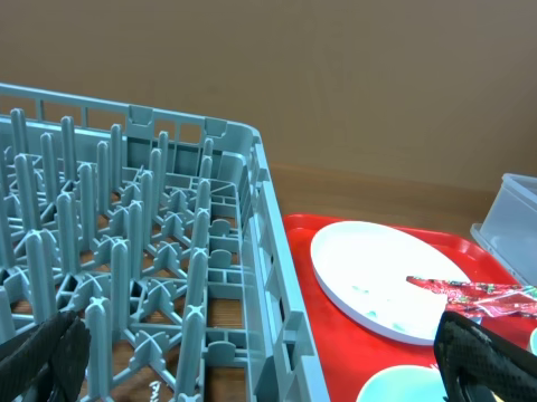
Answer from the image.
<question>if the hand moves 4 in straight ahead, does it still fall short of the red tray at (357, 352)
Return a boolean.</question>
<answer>true</answer>
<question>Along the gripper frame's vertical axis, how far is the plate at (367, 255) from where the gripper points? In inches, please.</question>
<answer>down 7</answer>
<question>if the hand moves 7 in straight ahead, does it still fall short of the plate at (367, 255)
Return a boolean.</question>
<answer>true</answer>
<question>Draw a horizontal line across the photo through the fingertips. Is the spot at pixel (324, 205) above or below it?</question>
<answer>above</answer>
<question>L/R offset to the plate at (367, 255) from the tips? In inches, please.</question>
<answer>right 5</answer>
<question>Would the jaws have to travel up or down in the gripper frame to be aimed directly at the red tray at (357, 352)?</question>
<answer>down</answer>
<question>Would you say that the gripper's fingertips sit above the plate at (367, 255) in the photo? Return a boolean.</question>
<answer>false</answer>
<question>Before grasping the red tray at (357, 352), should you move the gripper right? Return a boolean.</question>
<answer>true</answer>
